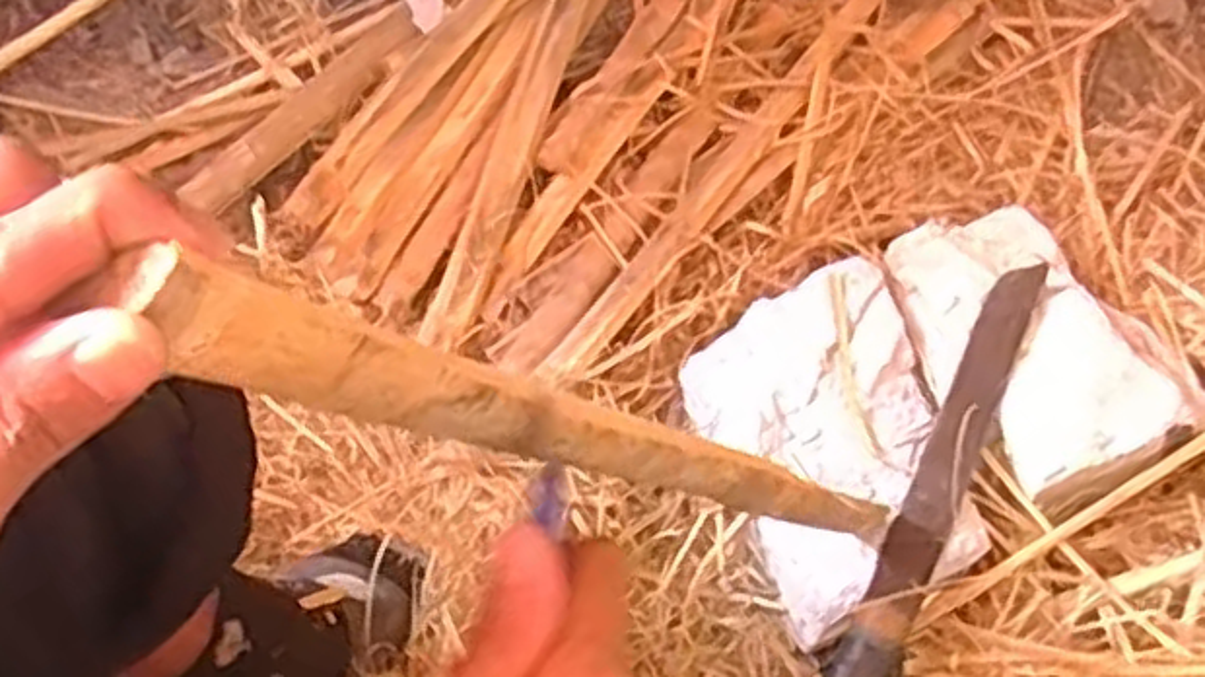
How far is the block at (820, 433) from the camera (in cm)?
70.6
